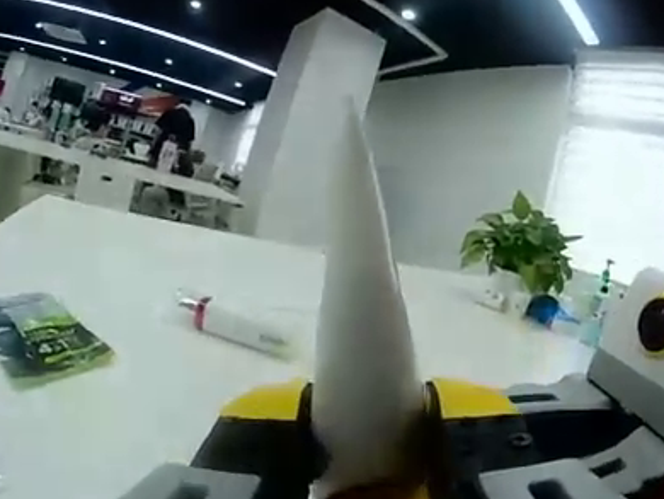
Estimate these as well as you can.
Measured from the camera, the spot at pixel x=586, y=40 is 172 centimetres away.
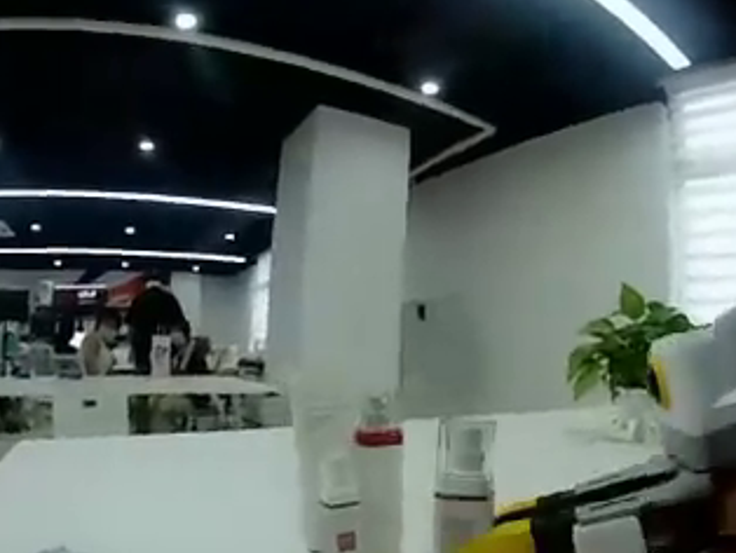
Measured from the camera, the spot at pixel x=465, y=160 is 368 centimetres away.
